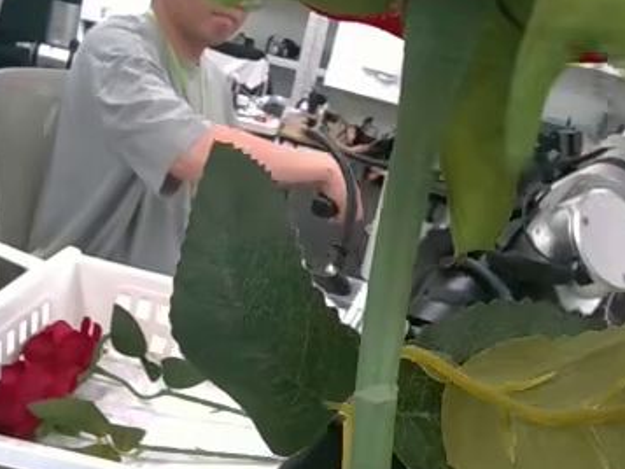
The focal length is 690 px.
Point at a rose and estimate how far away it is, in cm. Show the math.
Position in the image: (56, 361)
Endpoints: (21, 358), (62, 396)
Span in the image = √((62 - 21)² + (396 - 358)²) = 56 px
Actual span ≈ 5.3 cm
Depth = focal length × actual span / span in the image = 690 × 5.3 / 56 = 65.3 cm
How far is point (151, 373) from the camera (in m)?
0.761
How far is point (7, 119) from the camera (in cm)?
122.3
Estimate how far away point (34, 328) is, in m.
0.722
